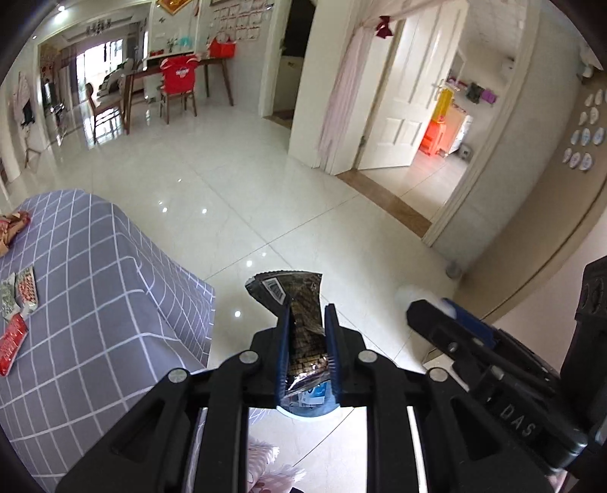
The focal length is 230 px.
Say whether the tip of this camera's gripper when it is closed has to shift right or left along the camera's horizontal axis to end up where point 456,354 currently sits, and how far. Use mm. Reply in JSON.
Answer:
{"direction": "right", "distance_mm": 68}

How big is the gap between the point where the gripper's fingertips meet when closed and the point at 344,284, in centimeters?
94.5

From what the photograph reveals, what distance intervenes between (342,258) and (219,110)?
2535 mm

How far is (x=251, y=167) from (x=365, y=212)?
84.8 centimetres

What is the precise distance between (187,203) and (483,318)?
4.944 feet

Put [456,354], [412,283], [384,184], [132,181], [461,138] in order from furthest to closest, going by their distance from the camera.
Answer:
[461,138]
[384,184]
[132,181]
[412,283]
[456,354]

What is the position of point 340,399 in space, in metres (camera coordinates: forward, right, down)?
(0.067, 0.012, 0.049)

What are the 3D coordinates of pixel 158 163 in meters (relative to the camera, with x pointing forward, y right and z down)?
(1.452, -1.128, -0.691)

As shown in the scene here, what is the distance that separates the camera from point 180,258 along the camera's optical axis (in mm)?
971

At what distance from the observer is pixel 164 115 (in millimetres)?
2154

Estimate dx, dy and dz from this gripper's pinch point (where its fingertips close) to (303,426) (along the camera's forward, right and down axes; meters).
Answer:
(0.501, -0.004, 0.554)

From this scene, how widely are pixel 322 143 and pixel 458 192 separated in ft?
3.126

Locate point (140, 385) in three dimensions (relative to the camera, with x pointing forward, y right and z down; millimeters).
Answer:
(102, -104, 84)

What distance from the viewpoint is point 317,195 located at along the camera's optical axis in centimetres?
145.8

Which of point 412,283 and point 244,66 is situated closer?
point 412,283

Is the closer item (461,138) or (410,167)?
(410,167)

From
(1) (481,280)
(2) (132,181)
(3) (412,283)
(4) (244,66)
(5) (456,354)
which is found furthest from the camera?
(4) (244,66)

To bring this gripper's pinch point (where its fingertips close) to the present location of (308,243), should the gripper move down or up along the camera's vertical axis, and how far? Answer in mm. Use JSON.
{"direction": "up", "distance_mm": 82}

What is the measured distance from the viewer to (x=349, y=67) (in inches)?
41.15

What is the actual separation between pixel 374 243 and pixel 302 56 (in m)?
2.451

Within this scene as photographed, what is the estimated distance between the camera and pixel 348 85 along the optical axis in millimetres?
1129

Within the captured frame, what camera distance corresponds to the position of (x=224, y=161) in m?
1.567

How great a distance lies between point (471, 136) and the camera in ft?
9.178

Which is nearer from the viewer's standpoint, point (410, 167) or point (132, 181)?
point (132, 181)

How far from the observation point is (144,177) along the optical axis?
1318mm

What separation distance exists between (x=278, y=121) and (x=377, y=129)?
4.105 ft

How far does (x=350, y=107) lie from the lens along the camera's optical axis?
124.3 centimetres
